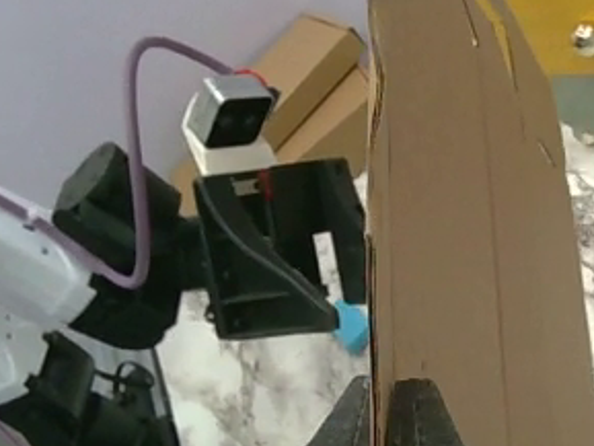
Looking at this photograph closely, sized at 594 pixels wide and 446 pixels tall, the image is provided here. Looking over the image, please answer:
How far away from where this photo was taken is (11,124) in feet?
3.09

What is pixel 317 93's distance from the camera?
85.4 centimetres

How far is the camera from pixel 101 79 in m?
0.94

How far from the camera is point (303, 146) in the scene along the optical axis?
2.724 ft

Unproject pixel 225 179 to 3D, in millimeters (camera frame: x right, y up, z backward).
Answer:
(-42, 25, -504)

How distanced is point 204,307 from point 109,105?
25.3 centimetres

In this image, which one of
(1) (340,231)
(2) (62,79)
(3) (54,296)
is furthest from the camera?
(2) (62,79)

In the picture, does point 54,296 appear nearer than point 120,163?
No

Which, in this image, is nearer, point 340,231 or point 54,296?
point 340,231

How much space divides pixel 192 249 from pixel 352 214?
118 mm

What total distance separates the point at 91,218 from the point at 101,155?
49 mm

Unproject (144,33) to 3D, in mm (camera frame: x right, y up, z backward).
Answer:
(-161, 203, -933)

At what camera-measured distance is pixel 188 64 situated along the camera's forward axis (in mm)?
958

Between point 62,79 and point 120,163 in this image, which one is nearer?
point 120,163

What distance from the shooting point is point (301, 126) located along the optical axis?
0.86 m

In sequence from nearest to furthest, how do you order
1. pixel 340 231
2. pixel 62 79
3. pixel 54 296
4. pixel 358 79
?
1. pixel 340 231
2. pixel 54 296
3. pixel 358 79
4. pixel 62 79

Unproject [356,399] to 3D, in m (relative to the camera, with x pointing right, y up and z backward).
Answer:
(0.009, -0.027, -0.125)

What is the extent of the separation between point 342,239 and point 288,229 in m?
0.04

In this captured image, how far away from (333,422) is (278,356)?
25.43 inches

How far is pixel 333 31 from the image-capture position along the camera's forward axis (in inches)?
34.00

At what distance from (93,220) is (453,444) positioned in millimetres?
475

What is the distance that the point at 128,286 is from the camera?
0.57 meters

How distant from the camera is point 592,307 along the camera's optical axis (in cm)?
54.3
